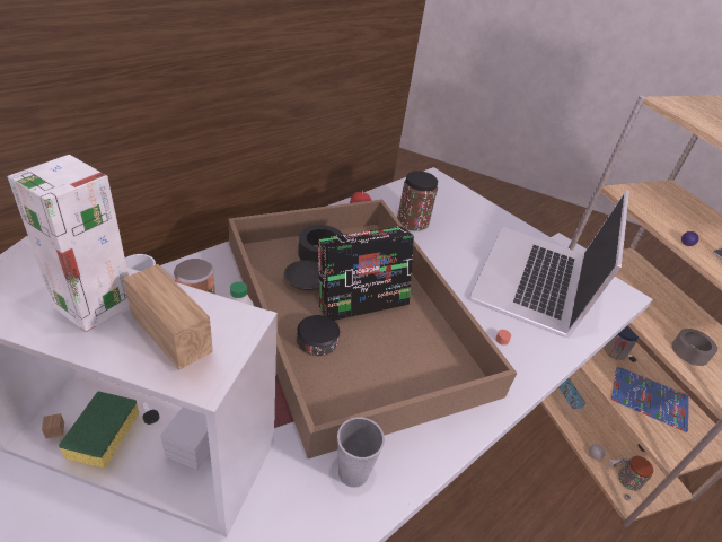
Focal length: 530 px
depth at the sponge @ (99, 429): 31.9 in
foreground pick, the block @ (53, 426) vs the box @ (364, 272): the block
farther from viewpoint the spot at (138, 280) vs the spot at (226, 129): the spot at (226, 129)
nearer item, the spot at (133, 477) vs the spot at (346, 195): the spot at (133, 477)
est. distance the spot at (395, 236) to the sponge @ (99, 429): 24.8 in
